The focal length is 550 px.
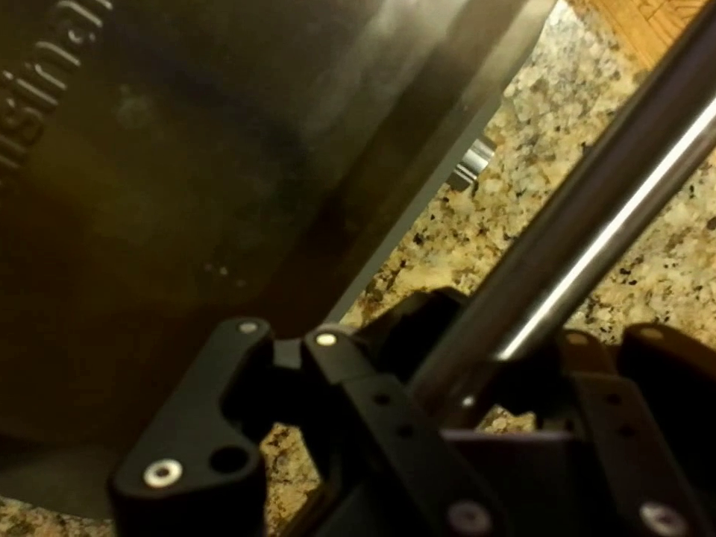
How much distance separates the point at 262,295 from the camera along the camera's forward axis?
0.16 meters

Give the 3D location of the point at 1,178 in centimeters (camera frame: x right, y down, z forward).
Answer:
(-9.0, -2.3, 13.4)

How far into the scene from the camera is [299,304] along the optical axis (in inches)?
6.67

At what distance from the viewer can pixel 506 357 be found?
129mm

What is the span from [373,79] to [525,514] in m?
0.11

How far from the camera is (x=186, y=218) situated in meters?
0.15

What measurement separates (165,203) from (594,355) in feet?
0.37

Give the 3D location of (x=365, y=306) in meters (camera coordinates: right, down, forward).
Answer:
(0.004, 0.024, 0.341)

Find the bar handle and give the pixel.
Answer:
(606,206)

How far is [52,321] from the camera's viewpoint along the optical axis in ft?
0.50

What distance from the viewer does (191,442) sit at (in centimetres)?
9.1

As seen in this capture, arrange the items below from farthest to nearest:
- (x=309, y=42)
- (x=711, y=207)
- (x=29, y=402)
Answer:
(x=711, y=207), (x=29, y=402), (x=309, y=42)

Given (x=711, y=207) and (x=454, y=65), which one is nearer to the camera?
(x=454, y=65)

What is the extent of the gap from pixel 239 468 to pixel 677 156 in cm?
10.7

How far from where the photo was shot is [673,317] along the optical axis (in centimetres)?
39.3

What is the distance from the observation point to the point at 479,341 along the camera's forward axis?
130 millimetres

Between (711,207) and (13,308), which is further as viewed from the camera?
(711,207)

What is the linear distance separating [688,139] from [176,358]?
0.14 metres
